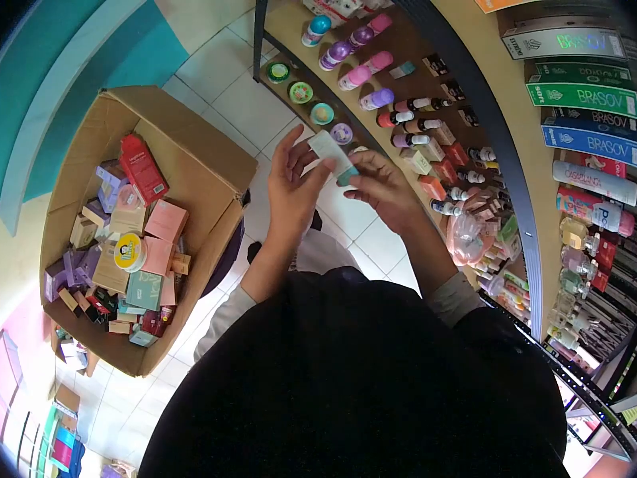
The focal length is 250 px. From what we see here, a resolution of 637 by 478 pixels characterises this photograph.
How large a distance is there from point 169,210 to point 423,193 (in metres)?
0.649

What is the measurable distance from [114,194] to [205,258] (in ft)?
0.880

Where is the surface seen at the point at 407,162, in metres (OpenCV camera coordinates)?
(0.225, -0.195, 0.577)

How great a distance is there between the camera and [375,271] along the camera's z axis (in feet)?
4.139

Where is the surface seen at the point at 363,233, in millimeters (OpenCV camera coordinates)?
(226, -27, 1209)

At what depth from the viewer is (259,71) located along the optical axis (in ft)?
2.423

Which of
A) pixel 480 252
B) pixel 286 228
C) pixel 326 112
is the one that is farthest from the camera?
pixel 326 112

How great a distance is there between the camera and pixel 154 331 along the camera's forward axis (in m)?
0.477

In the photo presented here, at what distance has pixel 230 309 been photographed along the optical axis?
286 mm

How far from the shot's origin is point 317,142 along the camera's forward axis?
0.273 meters

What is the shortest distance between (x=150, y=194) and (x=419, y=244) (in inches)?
20.37

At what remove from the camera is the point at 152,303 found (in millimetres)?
437

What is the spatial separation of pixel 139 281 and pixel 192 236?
0.171 m

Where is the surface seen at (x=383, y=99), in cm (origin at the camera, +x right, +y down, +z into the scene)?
(13.1, -28.6, 43.0)

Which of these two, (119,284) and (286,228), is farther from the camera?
(119,284)

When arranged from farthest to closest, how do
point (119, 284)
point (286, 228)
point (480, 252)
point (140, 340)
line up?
1. point (480, 252)
2. point (140, 340)
3. point (119, 284)
4. point (286, 228)

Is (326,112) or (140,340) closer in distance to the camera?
(140,340)

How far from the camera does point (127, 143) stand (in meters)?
0.395

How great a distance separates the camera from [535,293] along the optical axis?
15.10 inches

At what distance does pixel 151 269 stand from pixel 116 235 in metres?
0.145

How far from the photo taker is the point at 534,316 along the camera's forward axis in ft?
1.425

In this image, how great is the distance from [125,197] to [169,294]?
252 millimetres
